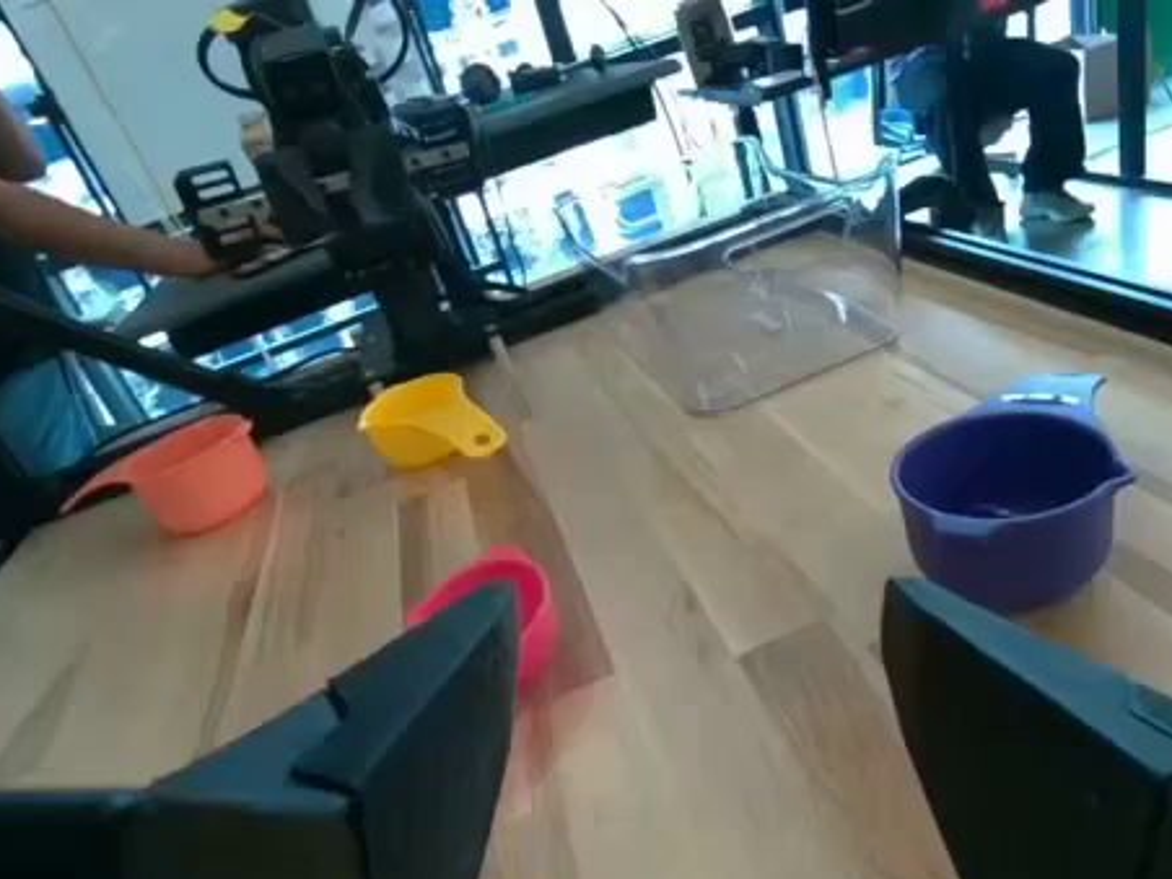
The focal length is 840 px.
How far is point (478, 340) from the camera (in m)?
0.726
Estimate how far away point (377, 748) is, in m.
0.062
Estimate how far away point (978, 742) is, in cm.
8.3
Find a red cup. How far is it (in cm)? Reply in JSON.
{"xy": [538, 633], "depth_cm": 33.4}
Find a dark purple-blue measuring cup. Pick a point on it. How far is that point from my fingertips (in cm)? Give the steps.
Where the fingertips would meet: at (715, 615), depth ≈ 10.9 cm
Dark purple-blue measuring cup: at (1009, 478), depth ≈ 33.4 cm
Forward = object depth - fingertip depth = 33.4 - 10.9 = 22.5 cm
Right of the fingertips ≈ 13.9 cm
Down from the fingertips ≈ -1.6 cm
Straight-line distance = √(forward² + right² + down²) = √(22.5² + 13.9² + (-1.6)²) = 26.5 cm
